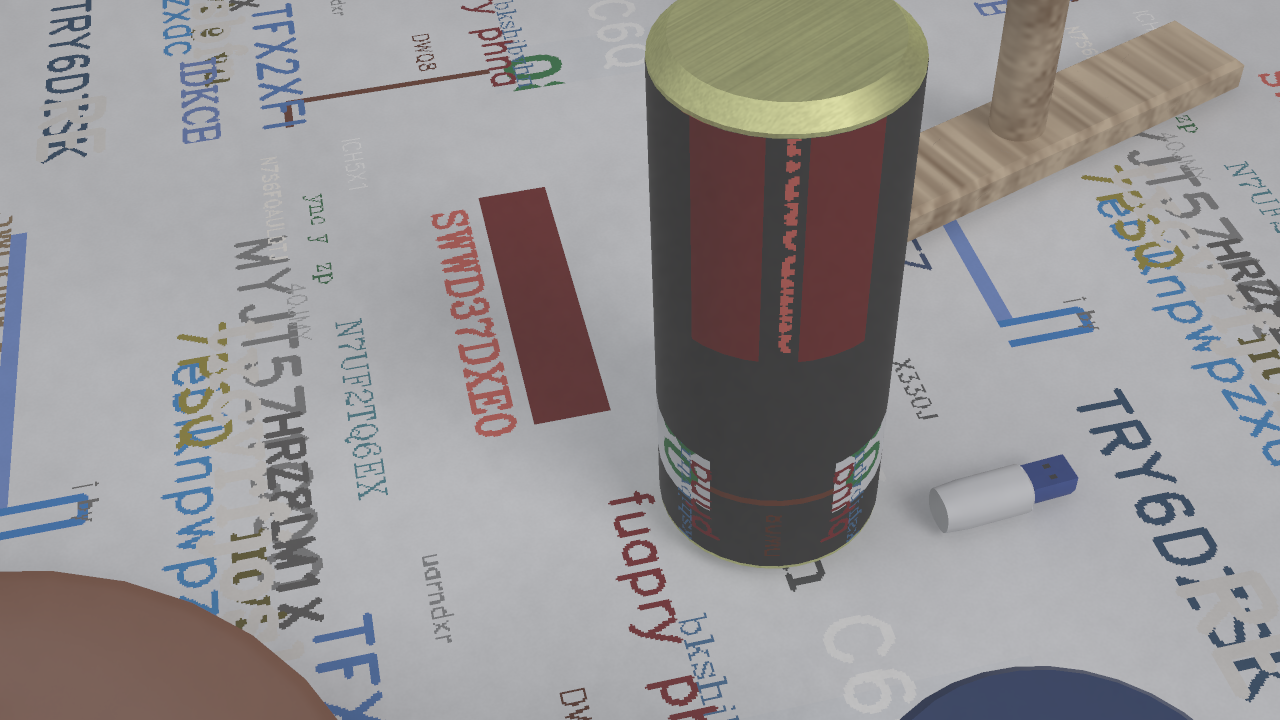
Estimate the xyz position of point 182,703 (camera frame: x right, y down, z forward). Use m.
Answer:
(-0.097, 0.073, 0.332)

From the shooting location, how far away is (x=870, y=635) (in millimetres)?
356

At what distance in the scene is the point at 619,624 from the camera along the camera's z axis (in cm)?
36.1

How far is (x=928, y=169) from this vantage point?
0.454 m

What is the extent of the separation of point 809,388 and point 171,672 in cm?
14.9

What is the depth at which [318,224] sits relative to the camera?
0.464 m

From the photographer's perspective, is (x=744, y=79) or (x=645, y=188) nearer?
(x=744, y=79)

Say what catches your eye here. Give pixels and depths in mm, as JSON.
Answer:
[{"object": "can", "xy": [778, 263], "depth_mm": 297}]

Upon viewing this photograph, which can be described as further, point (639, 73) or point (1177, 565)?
point (639, 73)

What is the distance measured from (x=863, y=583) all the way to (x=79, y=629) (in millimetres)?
177

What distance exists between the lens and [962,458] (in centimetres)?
39.2

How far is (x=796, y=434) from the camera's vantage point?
332mm

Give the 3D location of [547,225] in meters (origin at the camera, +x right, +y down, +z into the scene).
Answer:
(-0.027, -0.039, 0.460)

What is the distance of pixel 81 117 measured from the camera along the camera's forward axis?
0.505 metres

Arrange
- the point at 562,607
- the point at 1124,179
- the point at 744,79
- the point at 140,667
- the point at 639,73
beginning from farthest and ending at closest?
the point at 639,73
the point at 1124,179
the point at 562,607
the point at 140,667
the point at 744,79

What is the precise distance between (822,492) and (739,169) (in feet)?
0.308

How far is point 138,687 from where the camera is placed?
336mm
